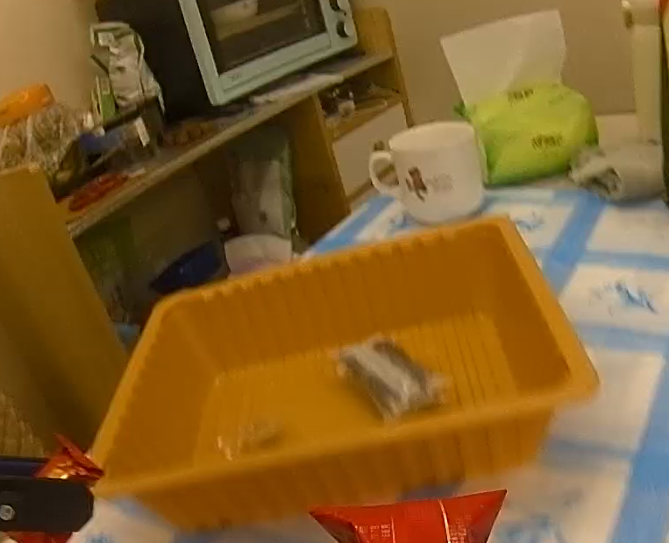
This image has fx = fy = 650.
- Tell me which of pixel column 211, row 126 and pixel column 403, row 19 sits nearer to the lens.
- Pixel column 211, row 126
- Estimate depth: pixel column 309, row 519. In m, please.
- 0.344 metres
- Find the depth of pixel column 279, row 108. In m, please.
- 1.180 metres
